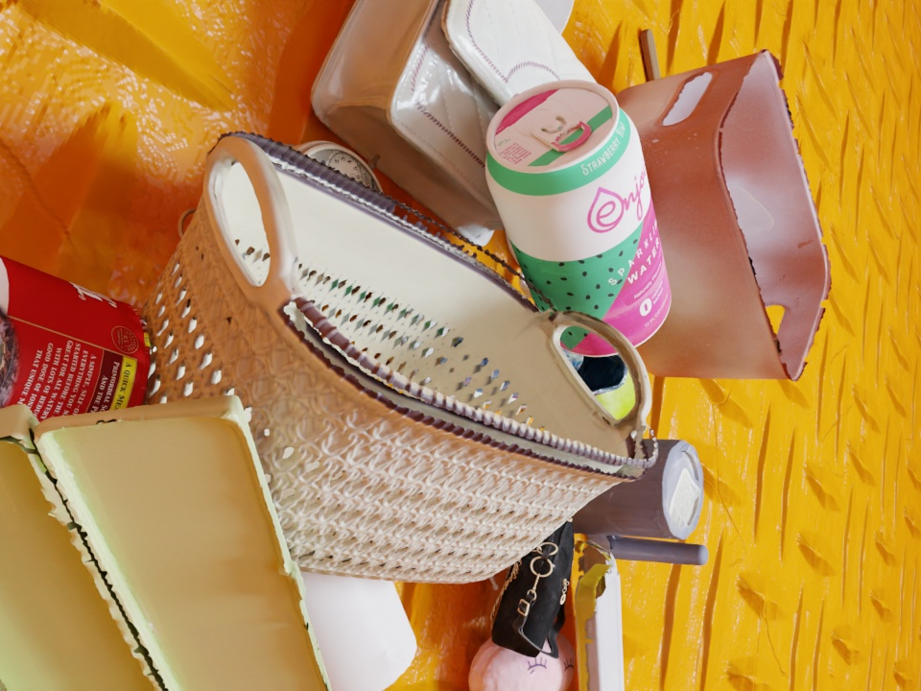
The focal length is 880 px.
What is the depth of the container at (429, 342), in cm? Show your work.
Edges: (188, 211), (644, 472)
True size ≈ 25.4 cm
Size in pixels = √((644 − 188)² + (472 − 211)²) = 525 px
Distance from the camera = focal length × true size ÷ size in pixels = 880 × 25.4 ÷ 525 = 42.6 cm
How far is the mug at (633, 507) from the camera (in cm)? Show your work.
Edges: (573, 519), (699, 519)
True size ≈ 10.5 cm
Size in pixels = 699 − 573 = 126 px
Distance from the camera = focal length × true size ÷ size in pixels = 880 × 10.5 ÷ 126 = 73.3 cm
